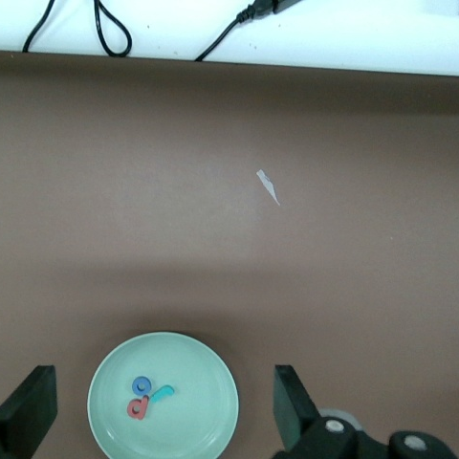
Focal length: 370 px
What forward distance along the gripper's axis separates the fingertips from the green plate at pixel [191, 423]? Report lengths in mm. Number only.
320
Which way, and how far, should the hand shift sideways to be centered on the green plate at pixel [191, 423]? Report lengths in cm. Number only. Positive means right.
1.3
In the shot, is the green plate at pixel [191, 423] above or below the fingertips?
below
